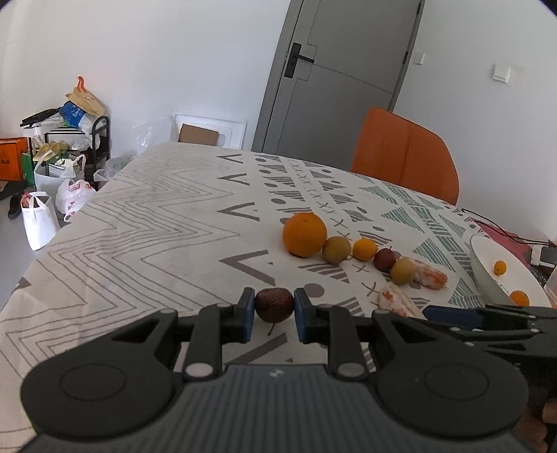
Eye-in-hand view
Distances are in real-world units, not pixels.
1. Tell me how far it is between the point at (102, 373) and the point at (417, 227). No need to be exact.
0.4 m
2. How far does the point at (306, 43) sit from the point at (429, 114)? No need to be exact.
0.9 m
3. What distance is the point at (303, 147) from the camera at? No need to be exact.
1.7 m
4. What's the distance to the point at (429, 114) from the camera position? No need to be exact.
1.2 m
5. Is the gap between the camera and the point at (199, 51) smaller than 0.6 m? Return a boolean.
False
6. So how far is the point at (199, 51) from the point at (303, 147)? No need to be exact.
0.9 m
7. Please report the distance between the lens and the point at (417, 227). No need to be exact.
0.4 m
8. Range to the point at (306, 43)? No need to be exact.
1.3 m
